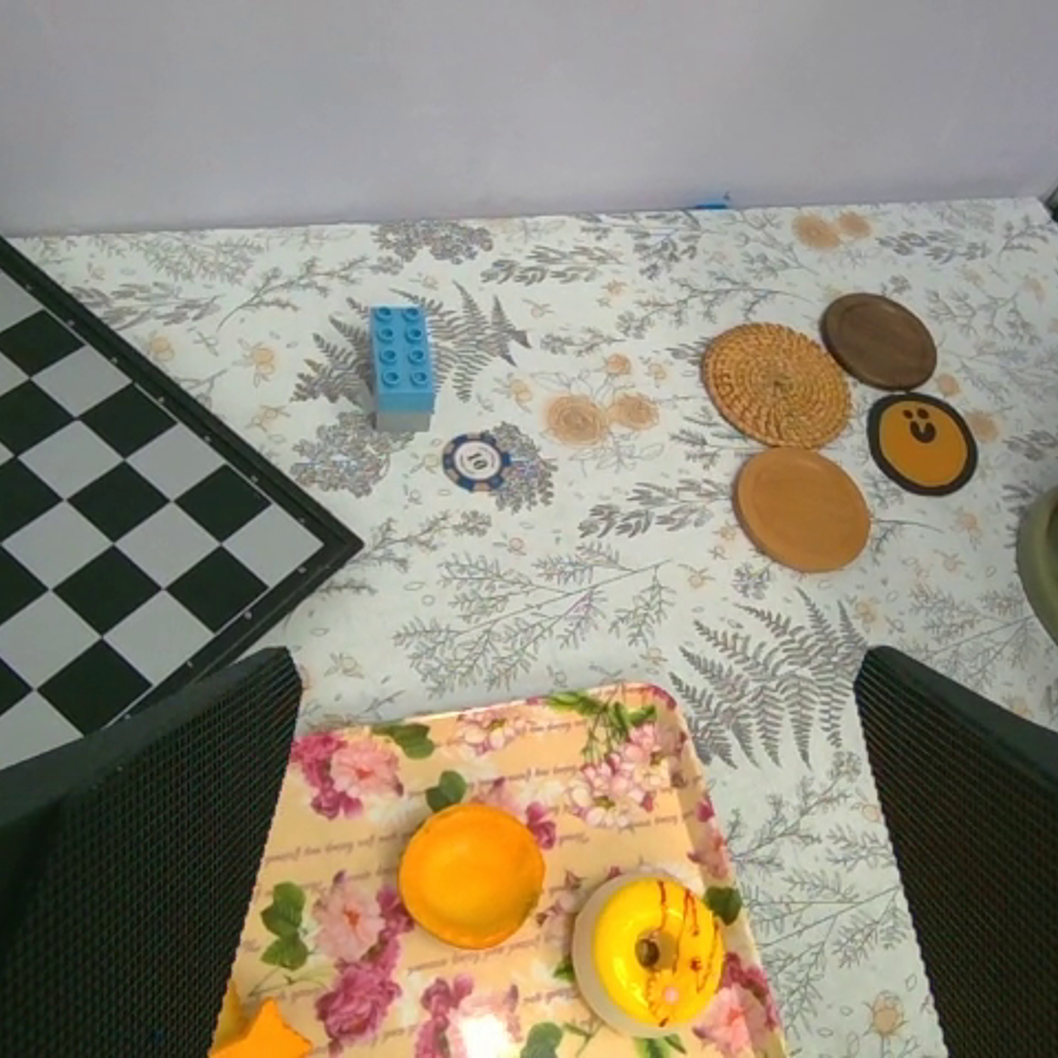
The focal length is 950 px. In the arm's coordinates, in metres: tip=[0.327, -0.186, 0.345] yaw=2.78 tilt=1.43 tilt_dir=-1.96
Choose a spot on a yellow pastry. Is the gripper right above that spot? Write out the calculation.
Yellow pastry: pixel (646, 935)
Spot straight below the gripper: (413, 960)
Error right in the image ≈ 0.100 m
Error up in the image ≈ 0.010 m
Image right, in the arm's axes = (cos(yaw), sin(yaw)) = (cos(2.78), sin(2.78)) = (-0.935, 0.354)
Image up, in the arm's axes = (-sin(yaw), cos(yaw)) = (-0.354, -0.935)
Move = error right × image right + error up × image up = 0.100 × (-0.935, 0.354) + 0.010 × (-0.354, -0.935) = (-0.097, 0.026) m
New position = tip + move = (0.327, -0.186) + (-0.097, 0.026) = (0.230, -0.160) m
Distance to move = √((-0.097)² + 0.026²) = 0.100 m
Lined up (within 0.02 m)? 0.100 ≥ 0.02, so no
